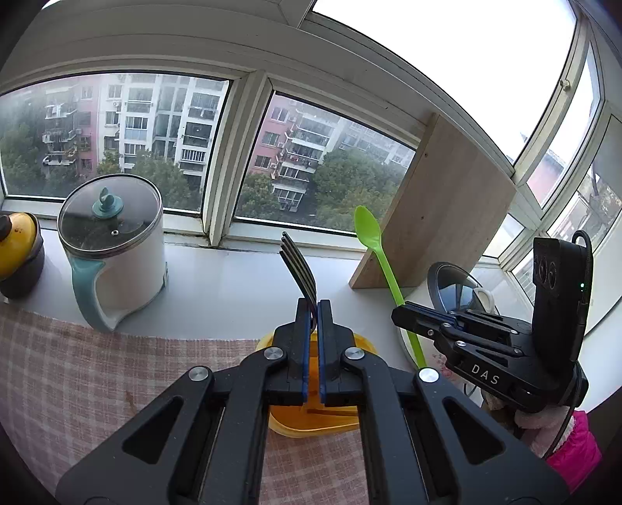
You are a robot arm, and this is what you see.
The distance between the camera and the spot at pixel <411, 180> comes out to 40.7 cm.
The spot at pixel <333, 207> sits 56.7 cm from the camera.
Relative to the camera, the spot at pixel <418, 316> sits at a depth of 17.2 cm.
